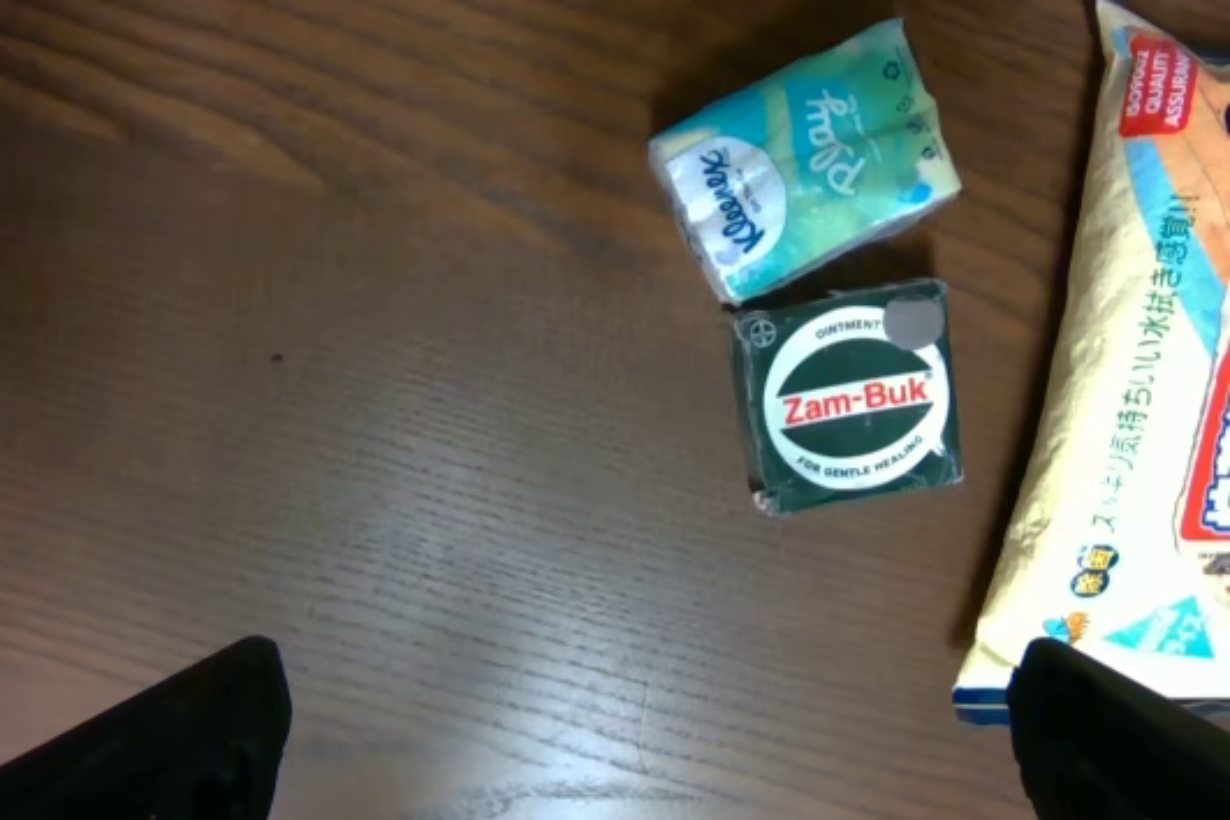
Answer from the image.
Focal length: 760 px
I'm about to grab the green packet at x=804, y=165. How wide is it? 2.0 in
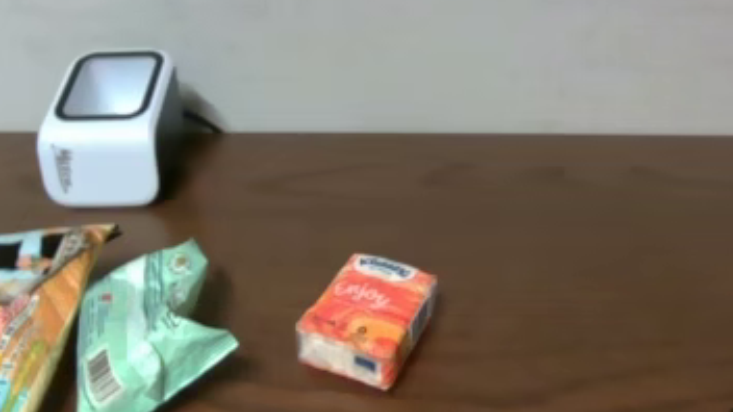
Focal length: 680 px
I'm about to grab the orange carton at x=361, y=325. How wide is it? 2.1 in
